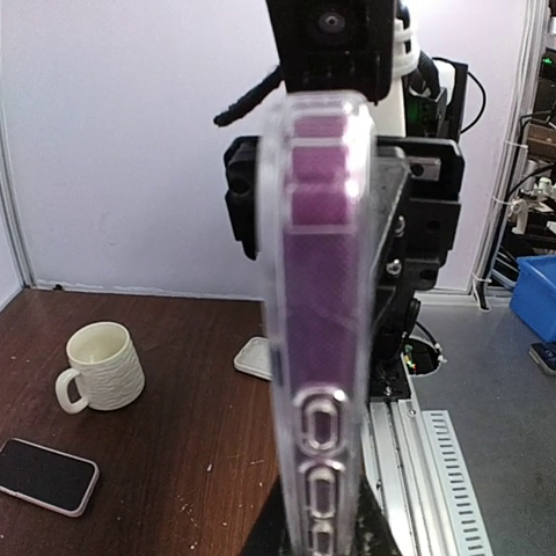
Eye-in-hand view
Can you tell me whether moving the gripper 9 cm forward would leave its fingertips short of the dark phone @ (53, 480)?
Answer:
Yes
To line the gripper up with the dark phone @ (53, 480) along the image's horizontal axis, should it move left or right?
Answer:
Left
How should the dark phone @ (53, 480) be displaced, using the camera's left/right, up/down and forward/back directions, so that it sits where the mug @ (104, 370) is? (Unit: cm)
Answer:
Right 3.9 cm, then up 12.1 cm, then forward 8.9 cm
